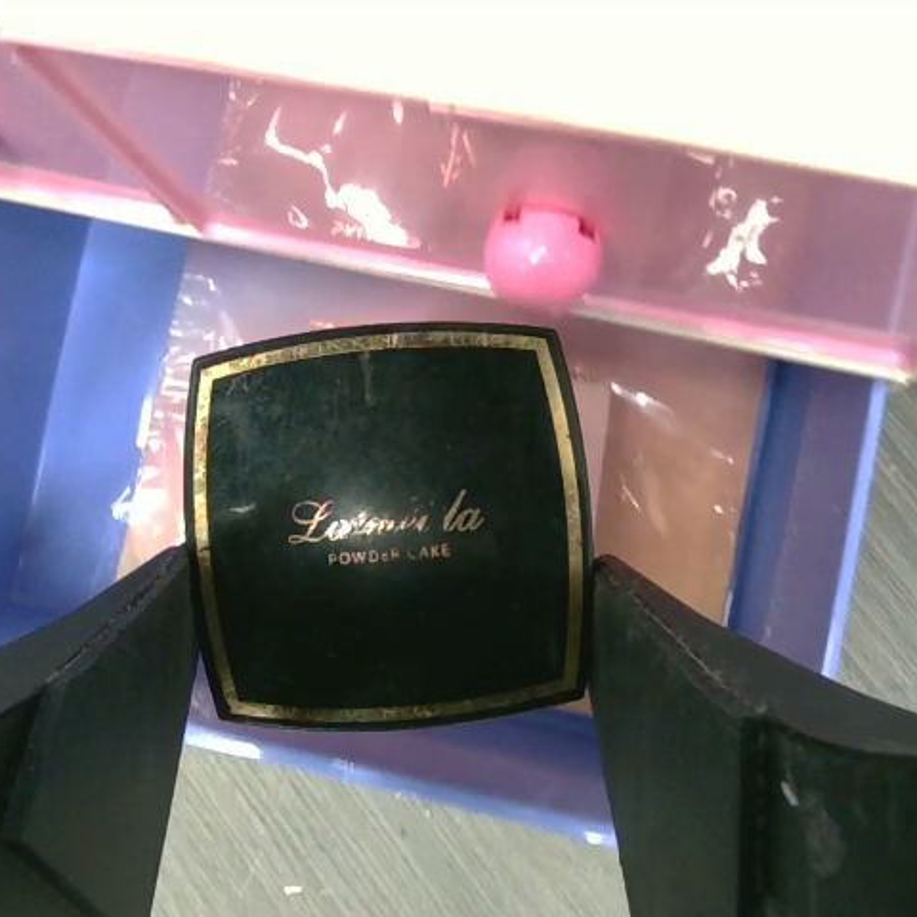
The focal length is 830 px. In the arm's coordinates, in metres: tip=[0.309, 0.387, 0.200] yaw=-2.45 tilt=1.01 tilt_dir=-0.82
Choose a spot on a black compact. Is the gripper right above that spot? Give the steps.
Black compact: at (390, 514)
Where the gripper would land: (389, 569)
Gap right in the picture ~ 0.002 m
Gap up in the picture ~ 0.009 m
Picture right, in the arm's axes = (cos(yaw), sin(yaw)) = (cos(-2.45), sin(-2.45)) = (-0.770, -0.638)
Picture up, in the arm's axes = (-sin(yaw), cos(yaw)) = (0.638, -0.770)
Move = gap right * picture right + gap up * picture up = 0.002 * (-0.770, -0.638) + 0.009 * (0.638, -0.770) = (0.004, -0.008) m
Goal = tip + move = (0.309, 0.387) + (0.004, -0.008) = (0.313, 0.379) m
Length of the move = sqrt(0.004**2 + (-0.008)**2) = 0.009 m
Lined up (within 0.02 m)? 0.009 < 0.02, so yes
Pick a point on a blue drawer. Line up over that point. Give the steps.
Blue drawer: at (42, 287)
Where the gripper would land: (389, 569)
Gap right in the picture ~ -0.114 m
Gap up in the picture ~ 0.084 m
Picture right, in the arm's axes = (cos(yaw), sin(yaw)) = (cos(-2.45), sin(-2.45)) = (-0.770, -0.638)
Picture up, in the arm's axes = (-sin(yaw), cos(yaw)) = (0.638, -0.770)
Move = gap right * picture right + gap up * picture up = -0.114 * (-0.770, -0.638) + 0.084 * (0.638, -0.770) = (0.141, 0.008) m
Goal = tip + move = (0.309, 0.387) + (0.141, 0.008) = (0.450, 0.395) m
Length of the move = sqrt(0.141**2 + 0.008**2) = 0.141 m
Lined up to begin with (within 0.02 m)? 0.141 >= 0.02, so no
